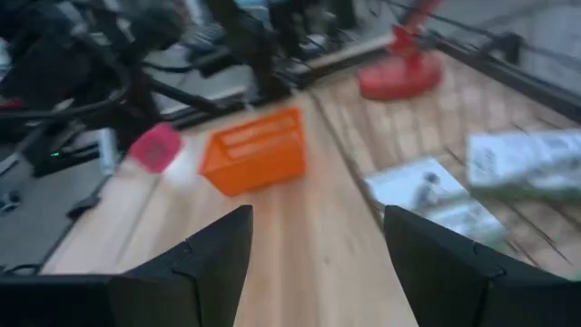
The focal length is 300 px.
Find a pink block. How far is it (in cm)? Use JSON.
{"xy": [156, 148], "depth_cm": 26.2}
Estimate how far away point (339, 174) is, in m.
0.39
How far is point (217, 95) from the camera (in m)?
0.73
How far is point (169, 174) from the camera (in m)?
0.54
